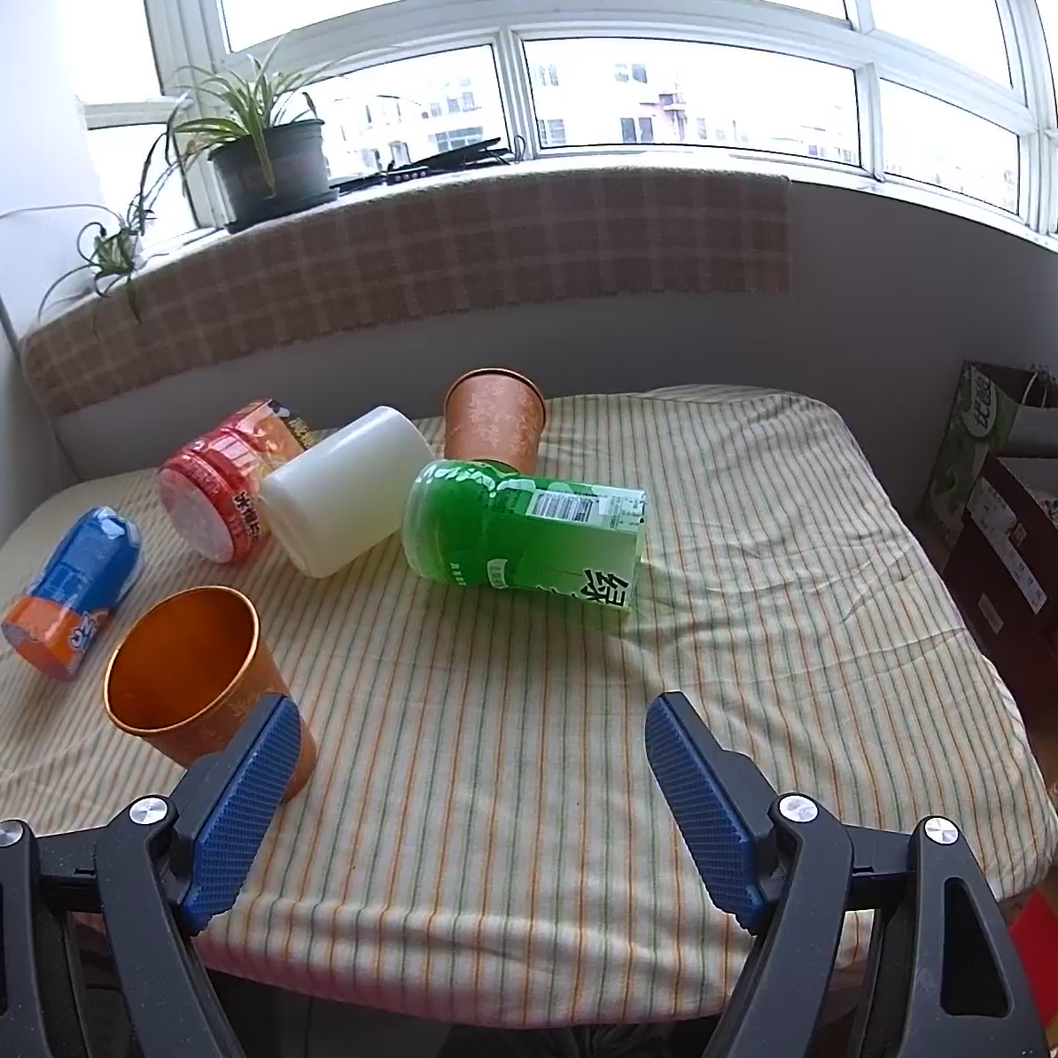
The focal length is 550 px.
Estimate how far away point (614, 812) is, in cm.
19.3
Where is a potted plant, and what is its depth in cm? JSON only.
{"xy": [260, 126], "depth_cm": 43.7}
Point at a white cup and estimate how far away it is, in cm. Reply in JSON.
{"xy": [333, 502], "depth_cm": 28.8}
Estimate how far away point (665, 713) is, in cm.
9.8
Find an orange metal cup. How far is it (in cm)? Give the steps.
Location: (495, 414)
Opposite edges: (445, 408), (543, 426)
Apparent size = sqrt((543 - 445)^2 + (426 - 408)^2) = 100 px
Actual size: about 6.4 cm
Depth = focal length * actual size / apparent size = 550 * 6.4 / 100 = 35.2 cm
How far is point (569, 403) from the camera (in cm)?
41.9
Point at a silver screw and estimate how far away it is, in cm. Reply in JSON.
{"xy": [146, 810], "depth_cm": 6.7}
